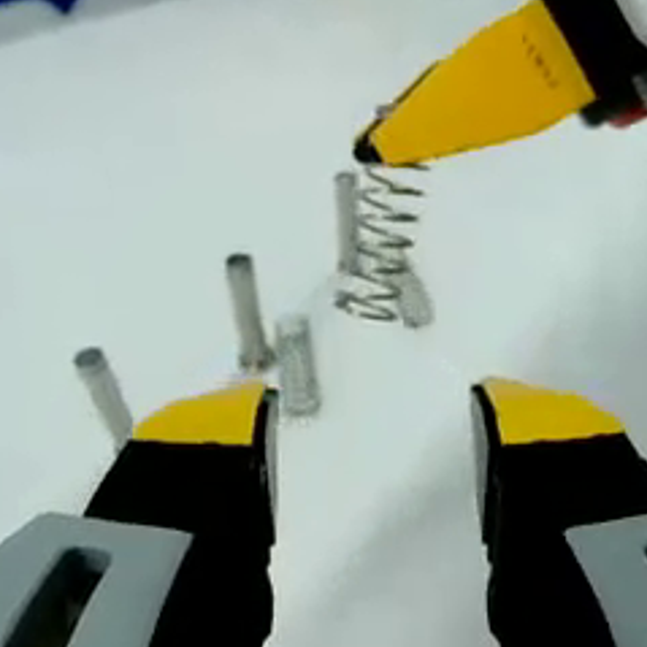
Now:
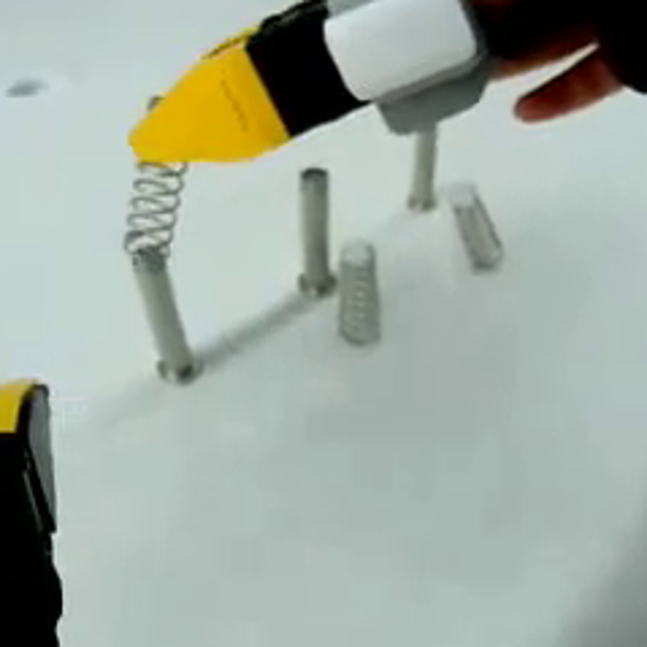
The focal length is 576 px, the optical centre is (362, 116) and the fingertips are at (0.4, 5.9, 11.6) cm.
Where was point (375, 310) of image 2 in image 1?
[314, 379]
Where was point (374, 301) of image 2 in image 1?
[313, 371]
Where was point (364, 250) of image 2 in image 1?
[297, 323]
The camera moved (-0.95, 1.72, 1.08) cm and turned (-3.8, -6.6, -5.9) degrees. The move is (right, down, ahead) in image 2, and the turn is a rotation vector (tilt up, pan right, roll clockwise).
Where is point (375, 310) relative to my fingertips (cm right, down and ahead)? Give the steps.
In image 1: (314, 379)
Lens distortion: too large to triangulate
Depth by eye: about 22.9 cm
Right of the camera: about 0.5 cm
Down from the camera: about 8.0 cm
Offset = (right, down, depth) - fingertips = (0.5, 8.0, 22.9) - (0.4, 5.9, 11.6) = (0.1, 2.1, 11.3) cm
Would the fingertips close on that exact spot? no
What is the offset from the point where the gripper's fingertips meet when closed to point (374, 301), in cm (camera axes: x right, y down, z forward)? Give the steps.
In image 1: (313, 371)
Lens distortion: too large to triangulate
Depth by eye: about 23.3 cm
Right of the camera: about 0.5 cm
Down from the camera: about 7.8 cm
Offset = (right, down, depth) - fingertips = (0.5, 7.8, 23.3) - (0.4, 5.9, 11.6) = (0.1, 1.9, 11.7) cm
Would the fingertips close on that exact spot? no
